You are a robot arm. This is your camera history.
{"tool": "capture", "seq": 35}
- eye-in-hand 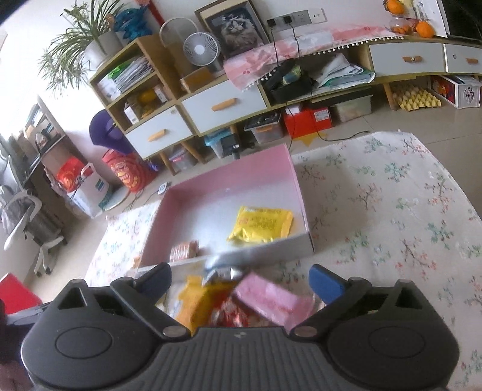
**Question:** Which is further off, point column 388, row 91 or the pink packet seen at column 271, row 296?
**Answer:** point column 388, row 91

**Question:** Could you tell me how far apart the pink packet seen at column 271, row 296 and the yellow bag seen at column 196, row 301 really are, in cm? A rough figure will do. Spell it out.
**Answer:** eight centimetres

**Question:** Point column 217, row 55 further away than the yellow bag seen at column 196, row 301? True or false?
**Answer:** true

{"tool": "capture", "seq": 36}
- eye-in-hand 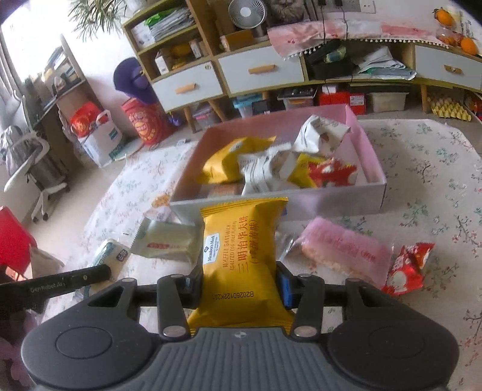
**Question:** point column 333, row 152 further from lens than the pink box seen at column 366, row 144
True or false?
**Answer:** true

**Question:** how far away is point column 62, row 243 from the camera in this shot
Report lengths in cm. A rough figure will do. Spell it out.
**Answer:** one hundred six centimetres

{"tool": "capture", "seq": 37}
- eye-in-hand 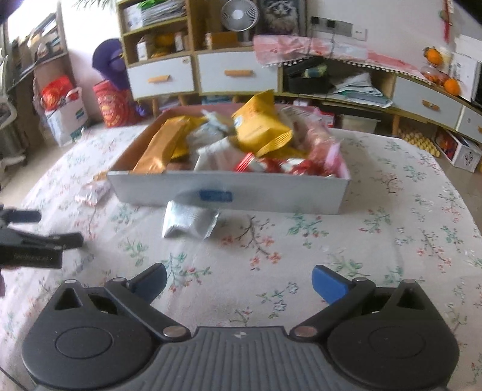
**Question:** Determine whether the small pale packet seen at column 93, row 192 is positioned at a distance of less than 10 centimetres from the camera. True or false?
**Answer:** false

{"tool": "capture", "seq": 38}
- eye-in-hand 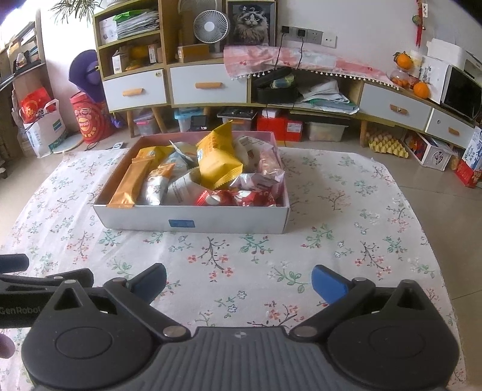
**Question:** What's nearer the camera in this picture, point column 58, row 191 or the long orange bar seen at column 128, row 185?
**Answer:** the long orange bar seen at column 128, row 185

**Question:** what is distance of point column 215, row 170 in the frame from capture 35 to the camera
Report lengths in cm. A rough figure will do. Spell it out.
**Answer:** forty centimetres

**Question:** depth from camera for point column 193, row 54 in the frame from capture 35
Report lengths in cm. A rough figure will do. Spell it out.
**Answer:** eighty-seven centimetres

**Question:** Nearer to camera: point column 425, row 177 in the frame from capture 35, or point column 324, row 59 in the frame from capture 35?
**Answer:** point column 425, row 177 in the frame from capture 35

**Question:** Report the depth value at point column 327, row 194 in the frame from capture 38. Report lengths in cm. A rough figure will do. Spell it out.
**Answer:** thirty-three centimetres

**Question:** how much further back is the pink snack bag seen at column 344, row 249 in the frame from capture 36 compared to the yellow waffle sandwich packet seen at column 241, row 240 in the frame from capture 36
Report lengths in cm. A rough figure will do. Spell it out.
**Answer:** six centimetres

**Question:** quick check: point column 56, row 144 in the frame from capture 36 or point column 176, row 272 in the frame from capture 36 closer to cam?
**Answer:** point column 176, row 272 in the frame from capture 36

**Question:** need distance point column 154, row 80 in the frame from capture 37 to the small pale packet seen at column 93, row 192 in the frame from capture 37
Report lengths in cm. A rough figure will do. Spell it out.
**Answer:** ninety-three centimetres

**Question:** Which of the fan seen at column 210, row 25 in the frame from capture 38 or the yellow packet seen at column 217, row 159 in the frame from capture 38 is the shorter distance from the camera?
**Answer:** the yellow packet

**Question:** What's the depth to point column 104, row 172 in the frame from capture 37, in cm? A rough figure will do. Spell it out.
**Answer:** twenty-nine centimetres

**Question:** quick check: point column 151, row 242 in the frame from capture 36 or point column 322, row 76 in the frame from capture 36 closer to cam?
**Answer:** point column 151, row 242 in the frame from capture 36

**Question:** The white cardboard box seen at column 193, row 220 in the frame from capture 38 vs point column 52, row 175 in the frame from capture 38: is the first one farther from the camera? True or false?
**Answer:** false

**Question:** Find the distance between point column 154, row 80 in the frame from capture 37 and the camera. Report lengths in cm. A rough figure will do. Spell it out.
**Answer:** ninety centimetres

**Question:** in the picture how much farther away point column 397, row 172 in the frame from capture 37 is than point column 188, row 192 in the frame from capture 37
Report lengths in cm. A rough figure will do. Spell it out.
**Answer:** five centimetres

